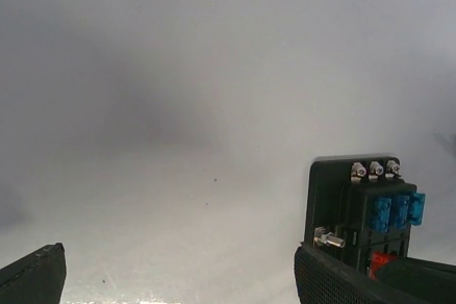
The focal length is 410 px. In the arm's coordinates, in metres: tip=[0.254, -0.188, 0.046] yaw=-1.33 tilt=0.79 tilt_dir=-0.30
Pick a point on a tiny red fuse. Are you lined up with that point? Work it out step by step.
Tiny red fuse: pixel (379, 260)
Going straight down, the gripper lands at: (125, 223)
Gap right in the picture ≈ 0.140 m
Gap up in the picture ≈ -0.033 m
Picture right, in the arm's axes = (cos(yaw), sin(yaw)) = (cos(-1.33), sin(-1.33)) = (0.238, -0.971)
Picture up, in the arm's axes = (-sin(yaw), cos(yaw)) = (0.971, 0.238)
Move = gap right · picture right + gap up · picture up = 0.140 · (0.238, -0.971) + (-0.033) · (0.971, 0.238) = (0.001, -0.144) m
Goal = tip + move = (0.254, -0.188) + (0.001, -0.144) = (0.255, -0.332) m
Distance to move = √(0.001² + (-0.144)²) = 0.144 m
Lined up (within 0.02 m)? 0.144 ≥ 0.02, so no
